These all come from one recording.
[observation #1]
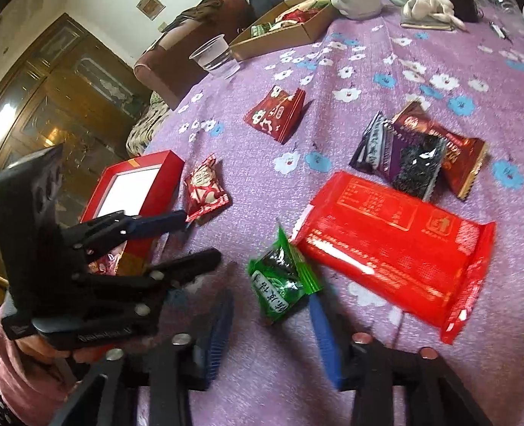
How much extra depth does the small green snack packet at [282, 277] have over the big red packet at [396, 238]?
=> 0.024m
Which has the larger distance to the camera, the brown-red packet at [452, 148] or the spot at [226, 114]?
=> The spot at [226, 114]
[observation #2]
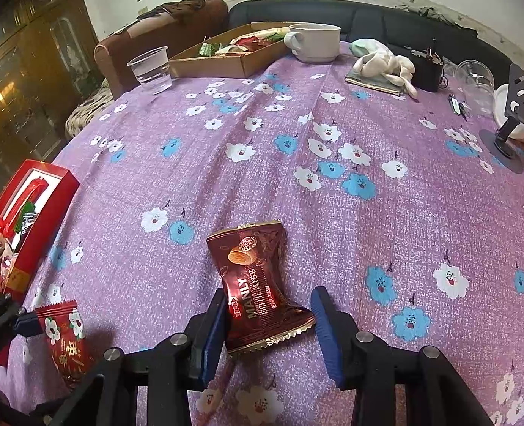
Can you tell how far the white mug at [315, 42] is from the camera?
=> 0.286m
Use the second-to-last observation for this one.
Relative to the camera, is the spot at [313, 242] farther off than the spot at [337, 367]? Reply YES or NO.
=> YES
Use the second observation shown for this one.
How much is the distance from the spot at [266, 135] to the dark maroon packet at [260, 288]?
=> 0.143m
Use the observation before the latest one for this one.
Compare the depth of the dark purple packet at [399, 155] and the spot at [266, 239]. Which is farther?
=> The spot at [266, 239]
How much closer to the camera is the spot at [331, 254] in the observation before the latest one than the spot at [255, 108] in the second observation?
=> 0.117m
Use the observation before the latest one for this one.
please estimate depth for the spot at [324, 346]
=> 0.077m
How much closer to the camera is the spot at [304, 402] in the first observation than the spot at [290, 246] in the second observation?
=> 0.047m
